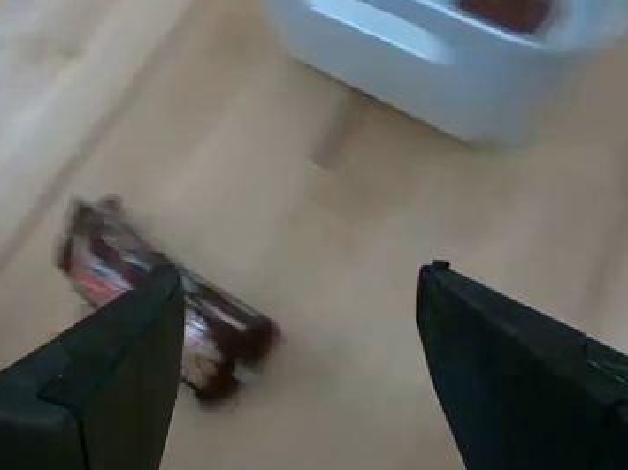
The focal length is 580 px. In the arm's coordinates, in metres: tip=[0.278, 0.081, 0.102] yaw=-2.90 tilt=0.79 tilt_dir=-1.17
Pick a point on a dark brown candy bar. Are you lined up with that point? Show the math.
Dark brown candy bar: at (107, 255)
Where the gripper would land if lowered straight down: (330, 366)
Offset right in the image ~ -0.083 m
Offset up in the image ~ 0.042 m
Image right, in the arm's axes = (cos(yaw), sin(yaw)) = (cos(-2.90), sin(-2.90)) = (-0.971, -0.239)
Image up, in the arm's axes = (-sin(yaw), cos(yaw)) = (0.239, -0.971)
Move = offset right * image right + offset up * image up = -0.083 * (-0.971, -0.239) + 0.042 * (0.239, -0.971) = (0.091, -0.021) m
Goal = tip + move = (0.278, 0.081) + (0.091, -0.021) = (0.369, 0.060) m
Length of the move = sqrt(0.091**2 + (-0.021)**2) = 0.093 m
Lined up (within 0.02 m)? 0.093 >= 0.02, so no
